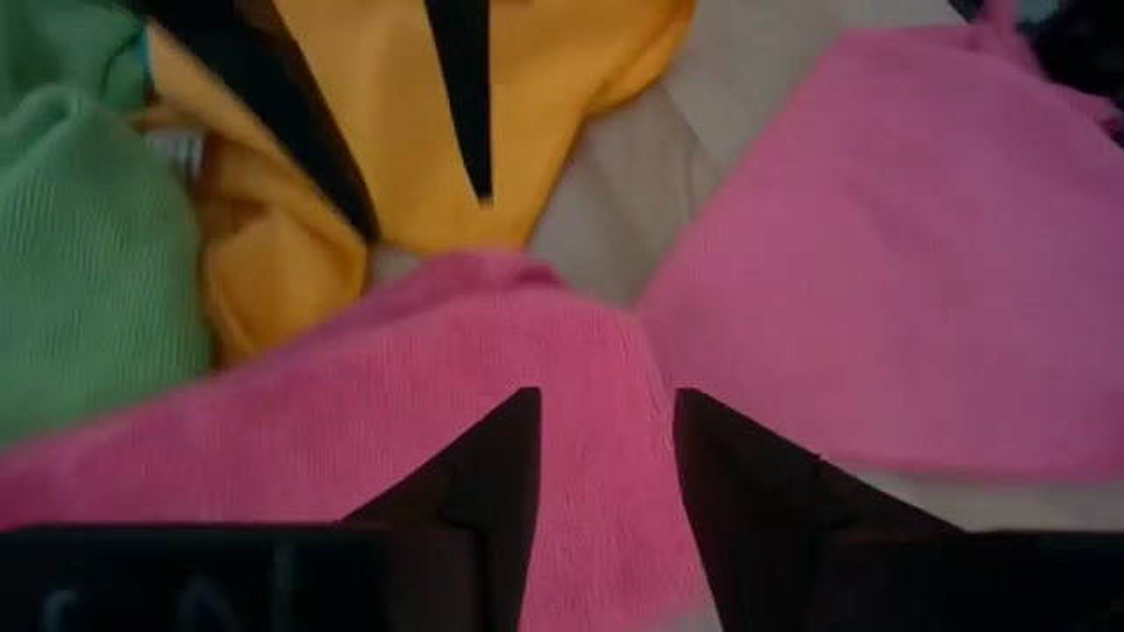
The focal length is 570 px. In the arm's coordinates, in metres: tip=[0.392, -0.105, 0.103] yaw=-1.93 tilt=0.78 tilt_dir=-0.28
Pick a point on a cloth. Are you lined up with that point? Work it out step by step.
Cloth: pixel (102, 327)
Spot straight below the gripper: (620, 492)
Offset right in the image ≈ -0.170 m
Offset up in the image ≈ 0.049 m
Image right, in the arm's axes = (cos(yaw), sin(yaw)) = (cos(-1.93), sin(-1.93)) = (-0.352, -0.936)
Image up, in the arm's axes = (-sin(yaw), cos(yaw)) = (0.936, -0.352)
Move = offset right * image right + offset up * image up = -0.170 * (-0.352, -0.936) + 0.049 * (0.936, -0.352) = (0.106, 0.142) m
Goal = tip + move = (0.392, -0.105) + (0.106, 0.142) = (0.498, 0.037) m
Distance to move = sqrt(0.106^2 + 0.142^2) = 0.177 m
Lined up (within 0.02 m)? 0.177 >= 0.02, so no
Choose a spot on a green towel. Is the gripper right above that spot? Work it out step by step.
Green towel: pixel (67, 37)
Spot straight below the gripper: (620, 492)
Offset right in the image ≈ -0.229 m
Offset up in the image ≈ 0.185 m
Image right, in the arm's axes = (cos(yaw), sin(yaw)) = (cos(-1.93), sin(-1.93)) = (-0.352, -0.936)
Image up, in the arm's axes = (-sin(yaw), cos(yaw)) = (0.936, -0.352)
Move = offset right * image right + offset up * image up = -0.229 * (-0.352, -0.936) + 0.185 * (0.936, -0.352) = (0.254, 0.149) m
Goal = tip + move = (0.392, -0.105) + (0.254, 0.149) = (0.646, 0.044) m
Distance to move = sqrt(0.254^2 + 0.149^2) = 0.294 m
Lined up (within 0.02 m)? 0.294 >= 0.02, so no
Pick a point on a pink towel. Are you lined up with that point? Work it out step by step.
Pink towel: pixel (274, 446)
Spot straight below the gripper: (620, 492)
Offset right in the image ≈ -0.119 m
Offset up in the image ≈ 0.014 m
Image right, in the arm's axes = (cos(yaw), sin(yaw)) = (cos(-1.93), sin(-1.93)) = (-0.352, -0.936)
Image up, in the arm's axes = (-sin(yaw), cos(yaw)) = (0.936, -0.352)
Move = offset right * image right + offset up * image up = -0.119 * (-0.352, -0.936) + 0.014 * (0.936, -0.352) = (0.055, 0.106) m
Goal = tip + move = (0.392, -0.105) + (0.055, 0.106) = (0.447, 0.001) m
Distance to move = sqrt(0.055^2 + 0.106^2) = 0.119 m
Lined up (within 0.02 m)? 0.119 >= 0.02, so no
